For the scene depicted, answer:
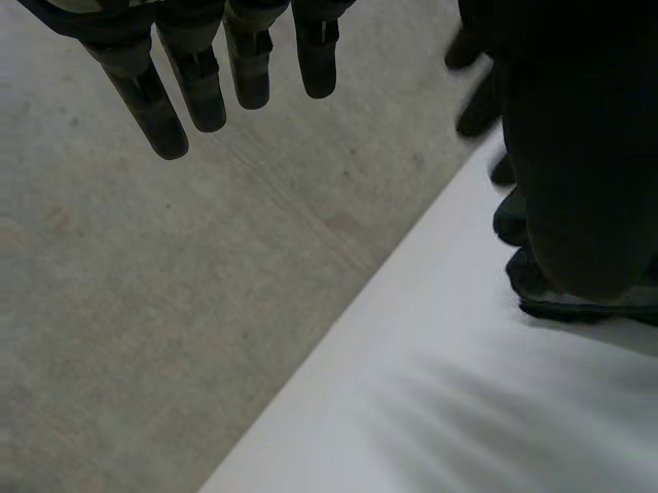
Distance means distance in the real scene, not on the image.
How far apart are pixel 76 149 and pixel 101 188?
0.206 ft

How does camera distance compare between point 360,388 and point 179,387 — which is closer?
point 360,388

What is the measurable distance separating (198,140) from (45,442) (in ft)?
1.563

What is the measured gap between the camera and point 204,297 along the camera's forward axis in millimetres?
612

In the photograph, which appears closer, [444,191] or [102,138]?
[102,138]

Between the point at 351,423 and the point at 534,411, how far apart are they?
7.93 inches

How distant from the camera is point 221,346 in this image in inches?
24.33

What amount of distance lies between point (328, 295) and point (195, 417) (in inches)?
10.83

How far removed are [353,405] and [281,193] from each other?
0.354 m

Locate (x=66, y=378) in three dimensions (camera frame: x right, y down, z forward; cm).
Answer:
(-36.7, 17.9, 55.6)

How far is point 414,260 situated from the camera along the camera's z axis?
59.2 centimetres

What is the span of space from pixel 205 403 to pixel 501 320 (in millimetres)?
462

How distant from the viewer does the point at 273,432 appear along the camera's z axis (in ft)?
1.772

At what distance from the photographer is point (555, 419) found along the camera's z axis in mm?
239

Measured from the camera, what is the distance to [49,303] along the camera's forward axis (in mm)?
552

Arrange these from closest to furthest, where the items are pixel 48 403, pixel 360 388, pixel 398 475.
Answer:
pixel 398 475 < pixel 360 388 < pixel 48 403

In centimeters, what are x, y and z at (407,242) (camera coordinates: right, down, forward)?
(12.9, -1.2, 67.3)

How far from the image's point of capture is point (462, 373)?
1.090ft

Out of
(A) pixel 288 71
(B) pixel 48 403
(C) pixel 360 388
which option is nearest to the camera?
(C) pixel 360 388

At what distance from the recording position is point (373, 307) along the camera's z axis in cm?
58.6

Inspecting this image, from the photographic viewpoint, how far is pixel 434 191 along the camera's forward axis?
0.730 meters

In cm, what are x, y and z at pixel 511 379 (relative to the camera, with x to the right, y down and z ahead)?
(13.0, 9.3, 28.7)

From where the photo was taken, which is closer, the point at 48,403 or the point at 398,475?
the point at 398,475
